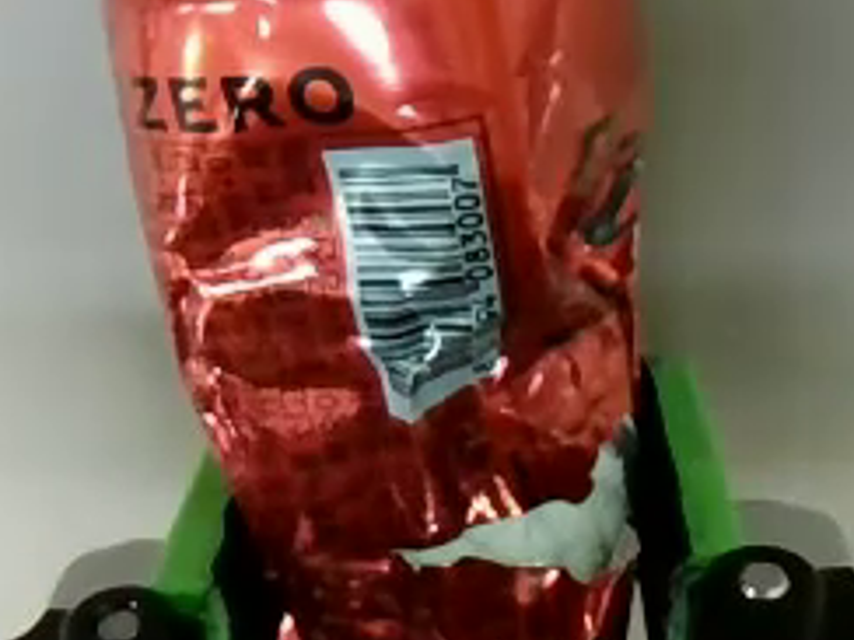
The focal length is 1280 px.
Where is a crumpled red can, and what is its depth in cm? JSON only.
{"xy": [400, 309], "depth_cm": 11.1}
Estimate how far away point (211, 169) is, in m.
0.110
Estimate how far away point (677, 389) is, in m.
0.137
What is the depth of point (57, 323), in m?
0.167
